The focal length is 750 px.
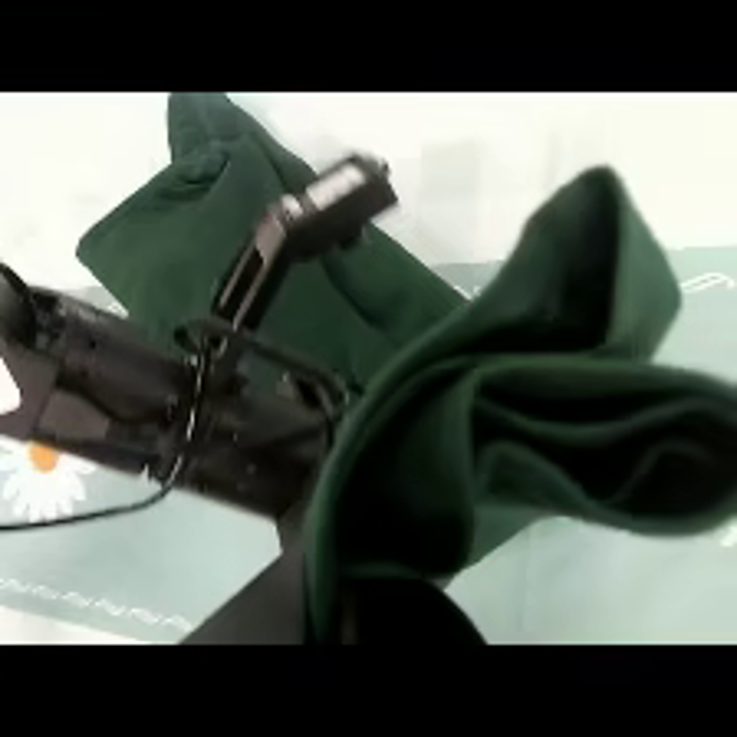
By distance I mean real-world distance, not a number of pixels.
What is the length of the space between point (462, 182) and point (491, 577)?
0.238 m

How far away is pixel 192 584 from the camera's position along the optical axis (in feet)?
1.748

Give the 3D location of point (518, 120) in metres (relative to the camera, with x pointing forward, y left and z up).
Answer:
(0.451, -0.118, 0.173)

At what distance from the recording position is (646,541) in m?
0.388

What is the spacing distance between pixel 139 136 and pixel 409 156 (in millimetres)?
244

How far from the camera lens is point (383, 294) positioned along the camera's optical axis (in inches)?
18.23

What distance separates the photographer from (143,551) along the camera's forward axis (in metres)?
0.559

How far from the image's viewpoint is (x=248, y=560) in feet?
1.675

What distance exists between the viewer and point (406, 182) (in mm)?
483

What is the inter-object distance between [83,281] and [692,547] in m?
0.485

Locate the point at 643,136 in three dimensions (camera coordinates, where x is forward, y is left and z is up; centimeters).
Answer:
(41.4, -17.7, 14.9)

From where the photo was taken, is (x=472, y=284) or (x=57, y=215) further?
(x=57, y=215)

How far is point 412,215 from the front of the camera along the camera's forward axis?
47.9cm

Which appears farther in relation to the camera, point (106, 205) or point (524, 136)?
point (106, 205)

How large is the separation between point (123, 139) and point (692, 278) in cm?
44.5

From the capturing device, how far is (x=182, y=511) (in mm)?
545

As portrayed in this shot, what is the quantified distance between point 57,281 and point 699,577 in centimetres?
52.3

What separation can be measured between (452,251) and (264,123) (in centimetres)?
18.4

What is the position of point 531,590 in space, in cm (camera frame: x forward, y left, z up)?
(41.5, -11.6, -10.0)

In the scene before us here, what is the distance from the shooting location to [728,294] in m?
0.384
